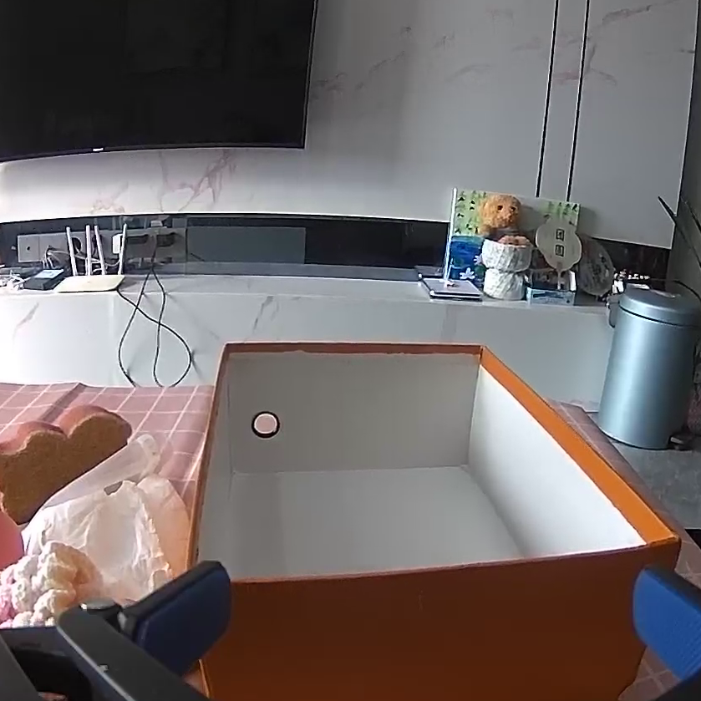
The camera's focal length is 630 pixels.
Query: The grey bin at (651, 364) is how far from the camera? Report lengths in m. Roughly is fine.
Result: approximately 1.54 m
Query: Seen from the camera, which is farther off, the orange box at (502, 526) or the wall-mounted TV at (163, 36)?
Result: the wall-mounted TV
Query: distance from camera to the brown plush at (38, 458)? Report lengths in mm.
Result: approximately 381 mm
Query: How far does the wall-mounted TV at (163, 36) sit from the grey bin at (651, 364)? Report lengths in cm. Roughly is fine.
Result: approximately 159 cm
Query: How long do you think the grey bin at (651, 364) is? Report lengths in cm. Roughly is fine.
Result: approximately 42 cm
